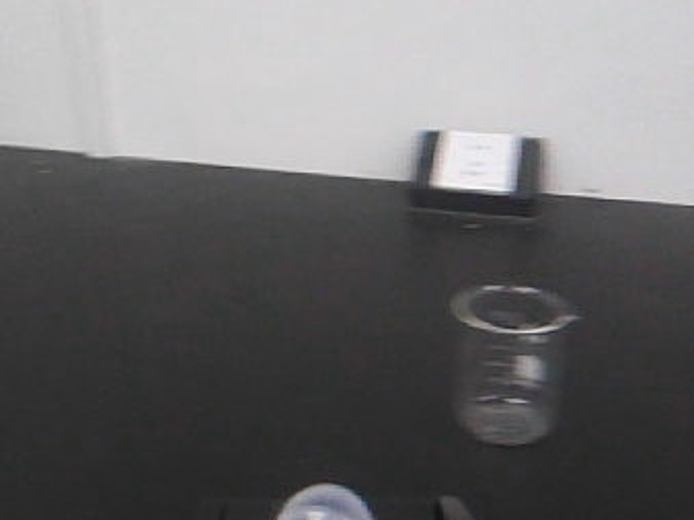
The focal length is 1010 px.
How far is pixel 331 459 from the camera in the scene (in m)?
0.69

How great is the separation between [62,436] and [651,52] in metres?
0.76

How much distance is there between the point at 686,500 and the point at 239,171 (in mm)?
751

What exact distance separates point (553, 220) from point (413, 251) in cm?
18.2

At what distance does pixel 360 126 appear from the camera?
4.067 ft

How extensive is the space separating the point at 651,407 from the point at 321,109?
61.9cm

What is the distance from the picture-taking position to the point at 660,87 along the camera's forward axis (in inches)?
44.75

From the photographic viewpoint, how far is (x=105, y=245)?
1.05 meters

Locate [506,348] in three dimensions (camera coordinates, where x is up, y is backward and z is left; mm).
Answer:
(-59, -678, -107)

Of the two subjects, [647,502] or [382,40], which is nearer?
[647,502]

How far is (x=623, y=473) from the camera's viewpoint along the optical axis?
2.244 ft

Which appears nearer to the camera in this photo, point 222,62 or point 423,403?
point 423,403

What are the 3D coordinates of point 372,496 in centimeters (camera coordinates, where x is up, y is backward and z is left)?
(-15.8, -67.0, -1.7)

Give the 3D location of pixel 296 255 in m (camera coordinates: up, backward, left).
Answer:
(0.004, -1.025, 0.051)

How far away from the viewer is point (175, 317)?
897 mm

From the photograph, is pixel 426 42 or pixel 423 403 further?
pixel 426 42

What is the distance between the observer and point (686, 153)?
45.54 inches

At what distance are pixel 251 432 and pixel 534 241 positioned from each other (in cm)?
45.3

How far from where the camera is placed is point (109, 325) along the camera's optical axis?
885 mm

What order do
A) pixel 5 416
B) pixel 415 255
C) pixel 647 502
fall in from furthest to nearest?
pixel 415 255 > pixel 5 416 > pixel 647 502

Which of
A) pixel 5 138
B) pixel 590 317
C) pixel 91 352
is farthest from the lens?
pixel 5 138

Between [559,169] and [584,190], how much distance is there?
0.04m

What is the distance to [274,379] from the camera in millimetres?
799
